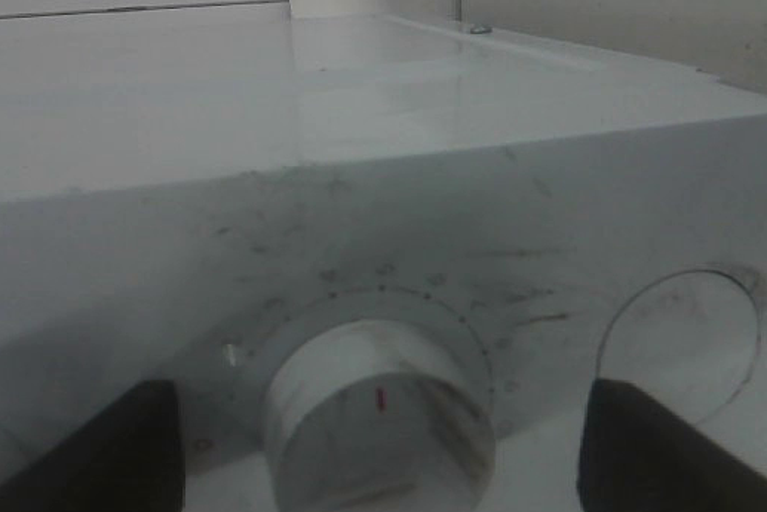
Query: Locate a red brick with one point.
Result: I can't spot any red brick.
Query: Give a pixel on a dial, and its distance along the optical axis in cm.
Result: (379, 440), 12 centimetres
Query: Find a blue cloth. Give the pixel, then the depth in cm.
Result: I'd need a view that shows the blue cloth, and this one doesn't.
